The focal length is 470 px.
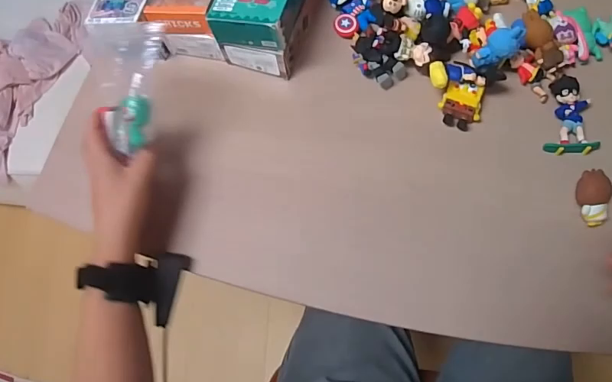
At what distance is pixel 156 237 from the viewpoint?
0.463m

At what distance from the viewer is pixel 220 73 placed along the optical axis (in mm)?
522

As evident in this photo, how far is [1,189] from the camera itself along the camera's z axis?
106.1 cm

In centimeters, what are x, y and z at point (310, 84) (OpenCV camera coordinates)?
(0.6, -11.5, 49.8)

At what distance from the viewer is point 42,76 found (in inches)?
40.52

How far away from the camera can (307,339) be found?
24.21 inches

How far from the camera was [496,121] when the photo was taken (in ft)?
1.476

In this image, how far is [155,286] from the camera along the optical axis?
0.420 metres

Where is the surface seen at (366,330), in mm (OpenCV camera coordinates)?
(83, 191, 619)

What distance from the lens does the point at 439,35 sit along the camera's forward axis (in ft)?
1.479

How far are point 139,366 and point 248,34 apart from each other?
0.339 meters

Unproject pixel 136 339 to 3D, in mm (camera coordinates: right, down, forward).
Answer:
(-150, 139, 393)

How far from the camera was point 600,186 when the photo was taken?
1.256ft
